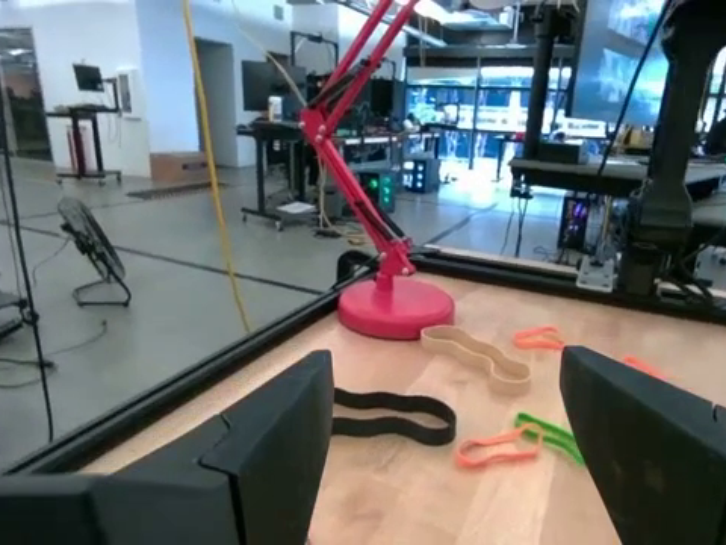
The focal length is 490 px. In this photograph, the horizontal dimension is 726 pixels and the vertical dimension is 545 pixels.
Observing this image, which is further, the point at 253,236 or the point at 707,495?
the point at 253,236

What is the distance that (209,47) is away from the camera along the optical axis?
17.859 feet

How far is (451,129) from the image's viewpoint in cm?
467.9

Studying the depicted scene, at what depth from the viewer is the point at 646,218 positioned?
63.0 centimetres

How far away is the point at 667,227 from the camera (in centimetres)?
62.6

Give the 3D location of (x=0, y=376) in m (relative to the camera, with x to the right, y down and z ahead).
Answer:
(-1.364, 0.392, 1.936)

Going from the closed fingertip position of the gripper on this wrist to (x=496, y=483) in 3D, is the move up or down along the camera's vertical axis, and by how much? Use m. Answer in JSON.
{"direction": "down", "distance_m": 0.128}

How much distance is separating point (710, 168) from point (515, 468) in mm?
1408

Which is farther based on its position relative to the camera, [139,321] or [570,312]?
[139,321]

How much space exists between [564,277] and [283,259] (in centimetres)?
296.0

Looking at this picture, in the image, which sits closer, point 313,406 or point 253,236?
point 313,406

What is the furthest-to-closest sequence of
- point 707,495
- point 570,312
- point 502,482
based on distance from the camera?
point 570,312, point 502,482, point 707,495

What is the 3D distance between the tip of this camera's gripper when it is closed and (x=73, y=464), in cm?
33.9

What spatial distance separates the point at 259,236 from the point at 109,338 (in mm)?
1967

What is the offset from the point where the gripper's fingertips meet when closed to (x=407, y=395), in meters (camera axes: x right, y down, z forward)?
(0.023, 0.092, 0.335)

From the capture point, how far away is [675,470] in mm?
65

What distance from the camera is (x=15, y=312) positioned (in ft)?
7.823

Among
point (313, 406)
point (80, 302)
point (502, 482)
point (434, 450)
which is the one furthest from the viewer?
point (80, 302)

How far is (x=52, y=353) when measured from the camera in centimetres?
212.4

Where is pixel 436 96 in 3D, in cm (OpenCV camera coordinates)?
(70.5, -168.0, 464.5)

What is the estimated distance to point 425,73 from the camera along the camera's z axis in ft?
15.250

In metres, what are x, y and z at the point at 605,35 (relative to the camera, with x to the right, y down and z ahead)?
(0.593, -0.578, 1.152)

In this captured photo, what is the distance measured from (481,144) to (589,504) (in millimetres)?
4691

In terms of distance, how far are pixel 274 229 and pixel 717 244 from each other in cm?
371.4

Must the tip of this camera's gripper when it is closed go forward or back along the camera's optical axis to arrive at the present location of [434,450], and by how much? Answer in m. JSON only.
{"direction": "forward", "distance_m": 0.261}

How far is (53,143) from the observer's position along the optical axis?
5.460 meters

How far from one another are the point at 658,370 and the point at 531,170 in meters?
0.908
